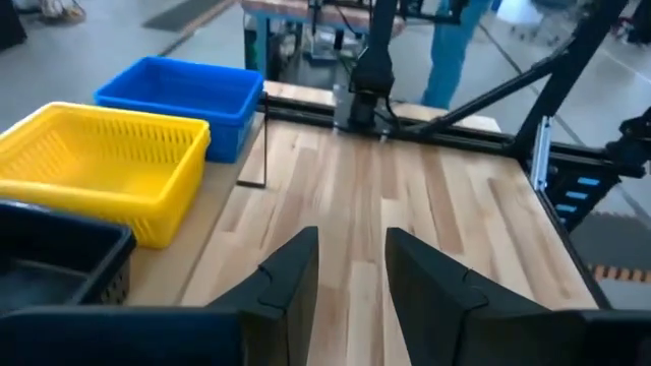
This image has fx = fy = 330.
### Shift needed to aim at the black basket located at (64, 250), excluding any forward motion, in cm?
Needs 20.6cm left and 7.2cm down to point at the black basket located at (64, 250).

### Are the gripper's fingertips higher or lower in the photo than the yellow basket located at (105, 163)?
In the photo, the gripper's fingertips appear lower than the yellow basket located at (105, 163).

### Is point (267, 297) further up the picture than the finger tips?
No.

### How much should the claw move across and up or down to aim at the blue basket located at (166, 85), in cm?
Shift it 22.8cm left and 3.2cm up.

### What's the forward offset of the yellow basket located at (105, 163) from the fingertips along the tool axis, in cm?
About 22.8cm, forward only.

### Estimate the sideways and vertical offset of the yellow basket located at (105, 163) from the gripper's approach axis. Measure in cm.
The sideways and vertical offset from the gripper's axis to the yellow basket located at (105, 163) is 24.2cm left and 3.8cm down.

